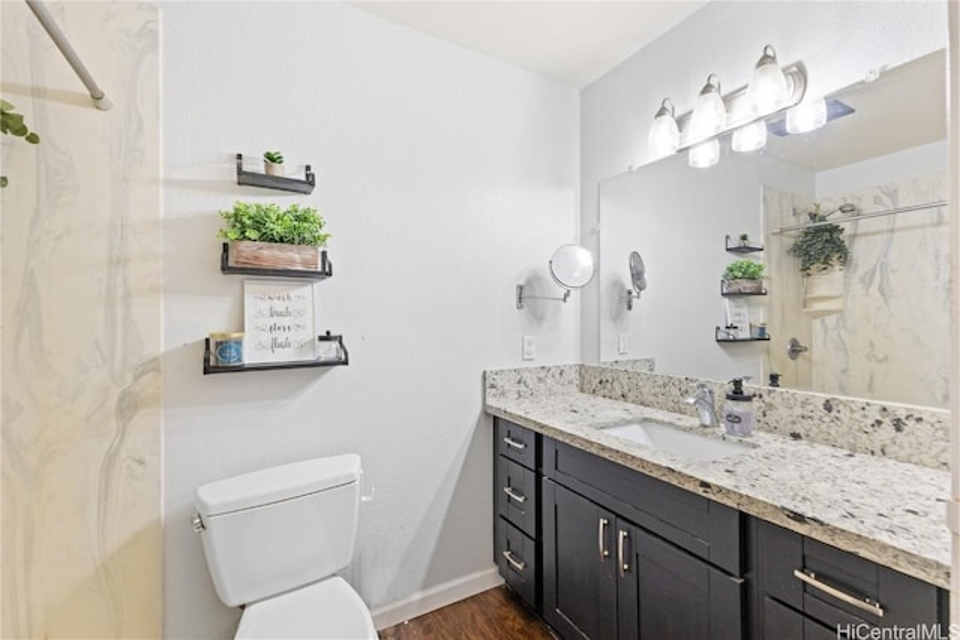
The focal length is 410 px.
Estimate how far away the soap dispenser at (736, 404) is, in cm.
139.6
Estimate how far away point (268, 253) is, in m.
1.360
